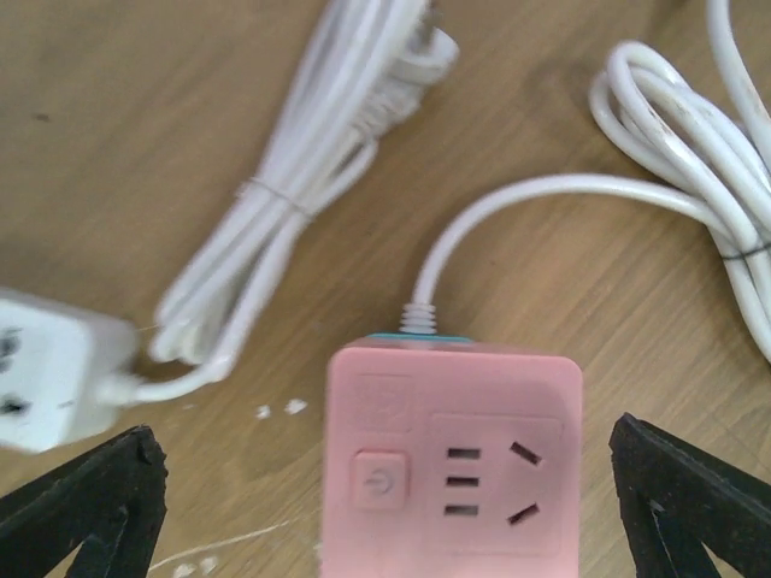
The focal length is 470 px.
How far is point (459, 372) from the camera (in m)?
0.107
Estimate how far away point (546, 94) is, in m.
0.208
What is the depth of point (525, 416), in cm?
10.7
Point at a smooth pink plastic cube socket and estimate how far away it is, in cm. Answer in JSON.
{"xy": [452, 463], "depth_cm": 10.6}
